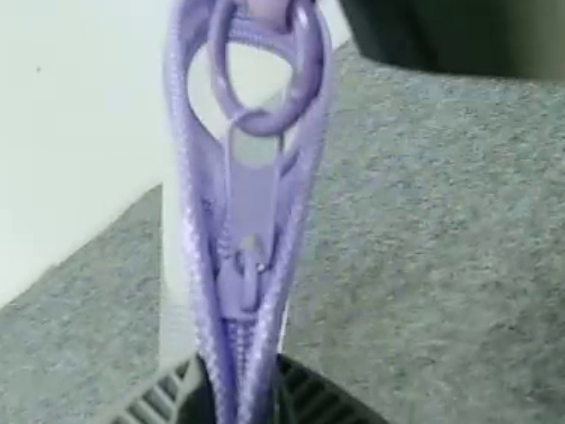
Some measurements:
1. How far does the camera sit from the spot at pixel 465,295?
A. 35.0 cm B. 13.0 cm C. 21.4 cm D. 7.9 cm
A
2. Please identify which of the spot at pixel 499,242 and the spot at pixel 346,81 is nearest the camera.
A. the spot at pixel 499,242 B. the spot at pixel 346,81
A
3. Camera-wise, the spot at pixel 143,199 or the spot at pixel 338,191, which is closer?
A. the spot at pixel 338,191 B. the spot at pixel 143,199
A
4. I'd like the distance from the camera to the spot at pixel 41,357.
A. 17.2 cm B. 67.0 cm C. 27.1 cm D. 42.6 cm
D
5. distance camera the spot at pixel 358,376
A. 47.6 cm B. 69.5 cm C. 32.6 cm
C
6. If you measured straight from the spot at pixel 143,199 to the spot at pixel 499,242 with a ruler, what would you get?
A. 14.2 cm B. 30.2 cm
B
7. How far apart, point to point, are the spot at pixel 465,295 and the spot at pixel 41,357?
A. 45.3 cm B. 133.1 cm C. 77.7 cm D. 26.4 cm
D
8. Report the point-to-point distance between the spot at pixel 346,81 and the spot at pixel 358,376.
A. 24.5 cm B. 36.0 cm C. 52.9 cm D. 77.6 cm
B
